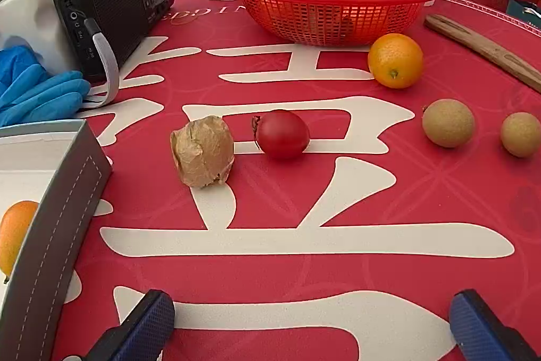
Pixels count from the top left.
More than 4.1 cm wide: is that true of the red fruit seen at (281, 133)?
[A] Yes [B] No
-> [B]
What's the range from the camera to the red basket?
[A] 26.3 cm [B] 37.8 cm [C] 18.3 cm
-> [C]
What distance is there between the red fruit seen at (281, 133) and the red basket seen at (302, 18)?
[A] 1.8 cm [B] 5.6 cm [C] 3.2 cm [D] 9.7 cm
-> [D]
